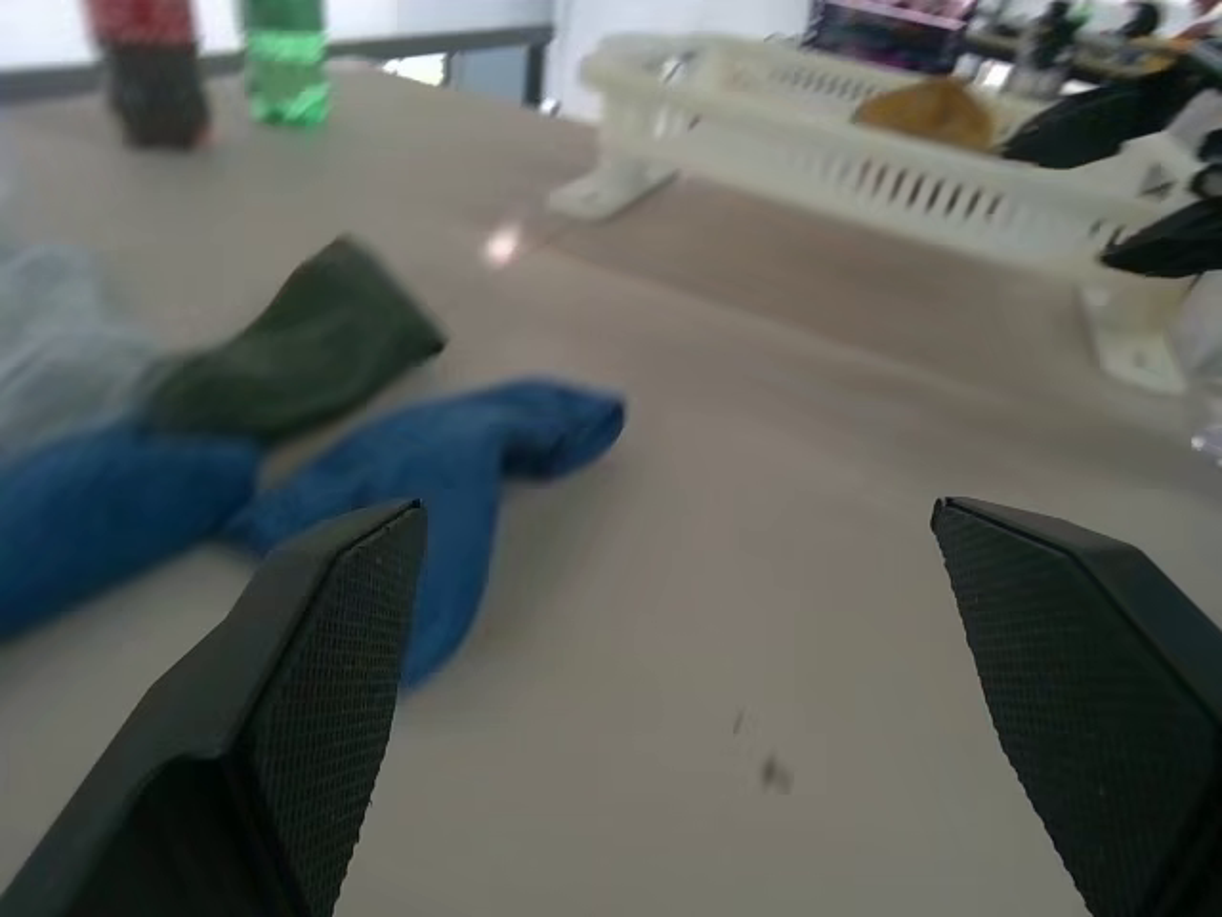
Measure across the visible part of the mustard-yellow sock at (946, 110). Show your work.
Real size ≈ 6.5 cm
Edge pixels: (875, 94), (994, 121)
Size in the image = √((994 − 875)² + (121 − 94)²) = 122 px
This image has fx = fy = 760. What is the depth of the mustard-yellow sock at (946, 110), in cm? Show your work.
Depth = focal length × real size / size in the image = 760 × 6.5 / 122 = 40.5 cm
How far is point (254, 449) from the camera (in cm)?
24.2
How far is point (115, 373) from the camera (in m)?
0.258
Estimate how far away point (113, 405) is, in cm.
24.2
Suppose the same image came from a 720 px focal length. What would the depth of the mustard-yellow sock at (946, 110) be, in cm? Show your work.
Depth = focal length × real size / size in the image = 720 × 6.5 / 122 = 38.4 cm
